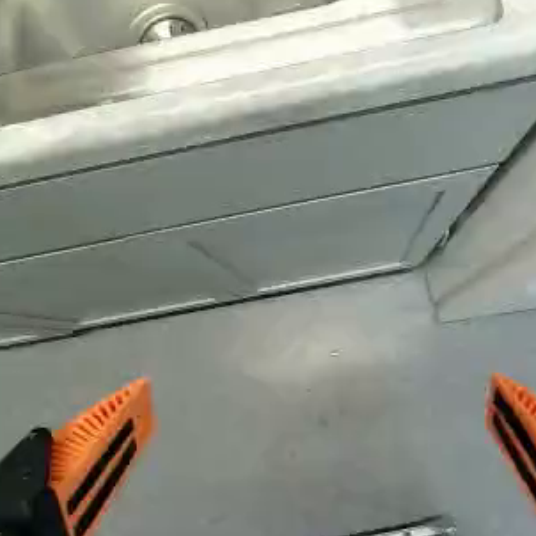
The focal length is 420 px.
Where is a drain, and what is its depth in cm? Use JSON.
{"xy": [160, 23], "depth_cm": 55.2}
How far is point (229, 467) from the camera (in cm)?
108.7
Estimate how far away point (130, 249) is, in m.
0.563
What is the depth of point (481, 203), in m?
0.640
